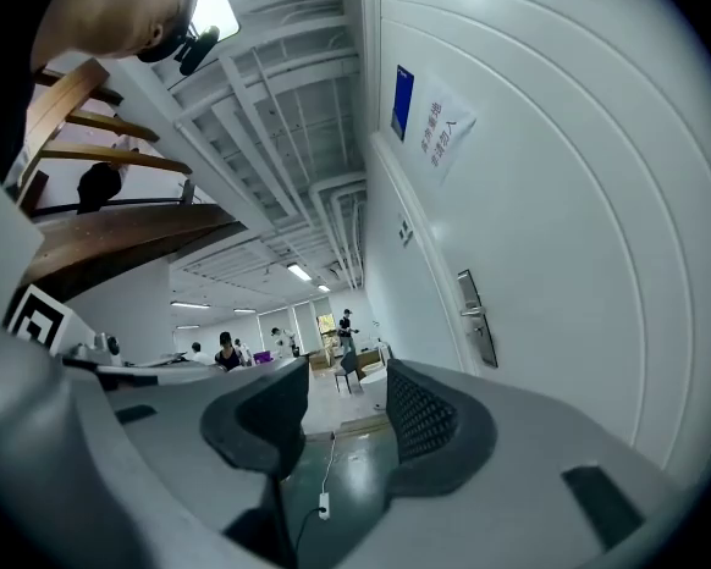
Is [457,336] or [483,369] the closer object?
[483,369]

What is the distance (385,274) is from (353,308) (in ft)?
7.737

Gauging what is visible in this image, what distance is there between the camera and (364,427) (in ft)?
5.748

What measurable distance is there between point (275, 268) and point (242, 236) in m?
1.395

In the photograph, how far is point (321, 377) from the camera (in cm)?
412.4

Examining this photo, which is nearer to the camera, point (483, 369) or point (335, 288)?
point (483, 369)

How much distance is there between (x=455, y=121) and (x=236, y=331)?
519.7 cm

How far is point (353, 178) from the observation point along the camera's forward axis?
4.758ft

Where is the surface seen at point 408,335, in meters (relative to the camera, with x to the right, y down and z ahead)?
(0.507, 0.485, 1.704)

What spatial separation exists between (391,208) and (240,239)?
185.9 cm

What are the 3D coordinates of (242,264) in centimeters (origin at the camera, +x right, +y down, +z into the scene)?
(-198.1, -33.8, 289.7)

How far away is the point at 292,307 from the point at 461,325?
162.17 inches

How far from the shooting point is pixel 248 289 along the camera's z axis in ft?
12.226

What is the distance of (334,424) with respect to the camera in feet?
7.269

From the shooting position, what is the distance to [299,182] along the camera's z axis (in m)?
1.708

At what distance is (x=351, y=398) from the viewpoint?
115.82 inches

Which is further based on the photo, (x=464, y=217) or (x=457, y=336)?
(x=457, y=336)

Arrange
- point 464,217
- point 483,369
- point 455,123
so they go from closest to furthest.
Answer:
1. point 455,123
2. point 464,217
3. point 483,369

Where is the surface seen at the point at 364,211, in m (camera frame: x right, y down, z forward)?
(0.113, -0.866, 2.092)

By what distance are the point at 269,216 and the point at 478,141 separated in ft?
6.962

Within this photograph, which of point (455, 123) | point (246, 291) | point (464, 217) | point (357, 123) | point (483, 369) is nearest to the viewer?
point (455, 123)

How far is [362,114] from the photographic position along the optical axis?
934 mm

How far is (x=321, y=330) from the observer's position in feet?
13.668
